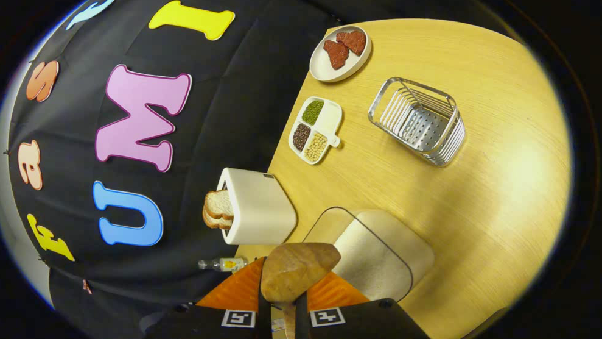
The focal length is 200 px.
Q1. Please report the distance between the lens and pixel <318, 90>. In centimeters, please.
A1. 48.4 centimeters

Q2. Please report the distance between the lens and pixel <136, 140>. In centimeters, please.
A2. 45.4 centimeters

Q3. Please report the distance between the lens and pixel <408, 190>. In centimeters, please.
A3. 26.3 centimeters

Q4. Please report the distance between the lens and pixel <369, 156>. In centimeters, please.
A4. 33.5 centimeters

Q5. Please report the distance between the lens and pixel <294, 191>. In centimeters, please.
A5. 50.5 centimeters

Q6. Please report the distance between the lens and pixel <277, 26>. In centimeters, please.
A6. 55.2 centimeters

